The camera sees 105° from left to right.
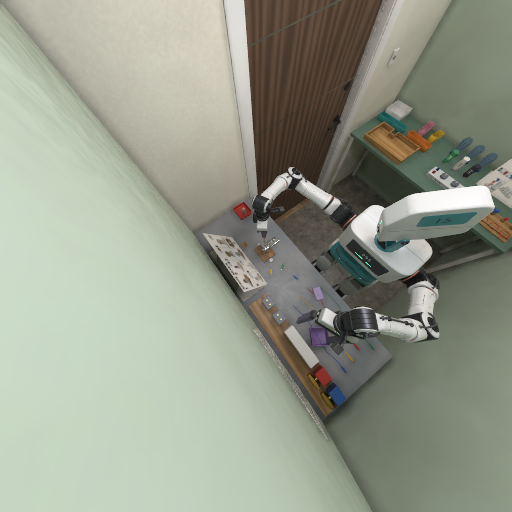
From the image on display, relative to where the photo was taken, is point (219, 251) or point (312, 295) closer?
point (219, 251)

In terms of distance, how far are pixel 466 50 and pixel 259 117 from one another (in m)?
1.455

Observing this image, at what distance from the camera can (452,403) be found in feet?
2.170

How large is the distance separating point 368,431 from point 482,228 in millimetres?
1503

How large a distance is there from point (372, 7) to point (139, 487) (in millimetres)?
1720

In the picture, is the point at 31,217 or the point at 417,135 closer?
the point at 31,217

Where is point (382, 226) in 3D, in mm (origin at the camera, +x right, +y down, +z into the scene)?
(450, -105, 690)

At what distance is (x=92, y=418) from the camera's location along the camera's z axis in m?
0.065

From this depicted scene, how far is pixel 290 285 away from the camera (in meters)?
1.262

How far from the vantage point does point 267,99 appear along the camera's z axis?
3.335 ft

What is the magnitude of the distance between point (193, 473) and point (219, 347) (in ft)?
0.513

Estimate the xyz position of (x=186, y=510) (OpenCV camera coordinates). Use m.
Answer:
(-0.026, 0.097, 0.074)

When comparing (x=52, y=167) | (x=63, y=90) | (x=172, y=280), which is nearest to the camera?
(x=52, y=167)

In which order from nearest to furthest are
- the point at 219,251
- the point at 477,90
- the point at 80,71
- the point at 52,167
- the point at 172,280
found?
1. the point at 52,167
2. the point at 172,280
3. the point at 80,71
4. the point at 219,251
5. the point at 477,90

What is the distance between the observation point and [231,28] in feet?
2.123

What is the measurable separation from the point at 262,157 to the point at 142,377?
1456mm

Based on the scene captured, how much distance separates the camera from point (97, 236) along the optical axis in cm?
14.6

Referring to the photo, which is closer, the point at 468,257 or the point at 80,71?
the point at 80,71

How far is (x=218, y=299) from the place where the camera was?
0.490 m

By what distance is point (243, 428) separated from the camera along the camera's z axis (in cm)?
16.0

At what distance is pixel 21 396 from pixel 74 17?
0.819 meters

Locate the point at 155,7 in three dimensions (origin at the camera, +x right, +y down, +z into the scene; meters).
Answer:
(-0.271, -0.670, 0.523)

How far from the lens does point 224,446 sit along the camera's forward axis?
0.121 m
